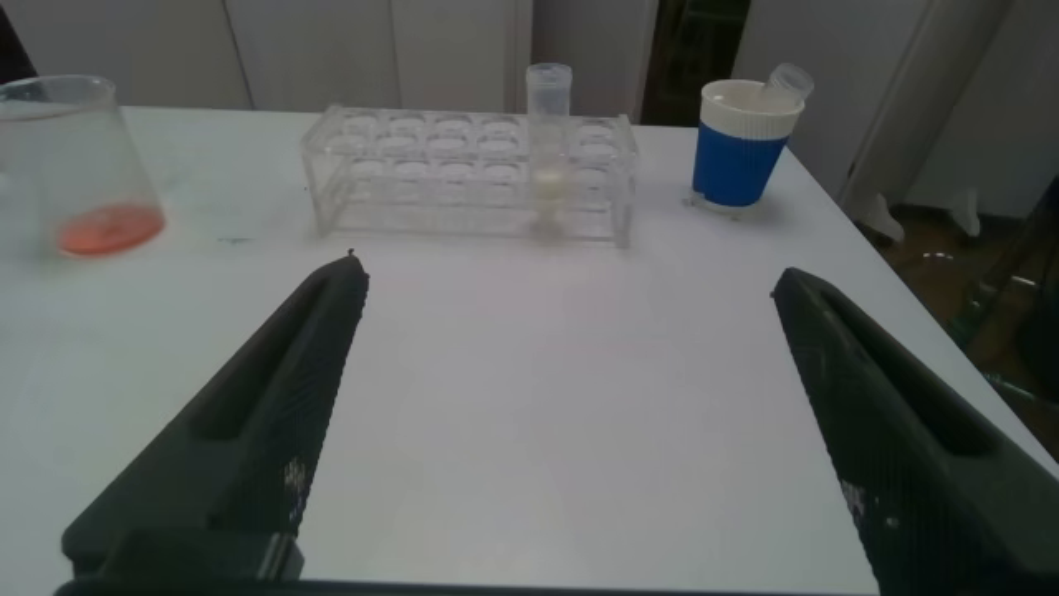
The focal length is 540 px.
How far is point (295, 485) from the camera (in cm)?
8.9
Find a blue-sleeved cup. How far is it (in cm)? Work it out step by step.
Pixel: (748, 118)
Edge pixels: (741, 209), (754, 81)
Span in pixels = √((754 - 741)² + (209 - 81)²) = 129 px
Real span ≈ 10.4 cm
Distance = focal length × real span / span in pixels = 540 × 10.4 / 129 = 43.5 cm
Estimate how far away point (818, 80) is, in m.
1.406
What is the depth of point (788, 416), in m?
0.293
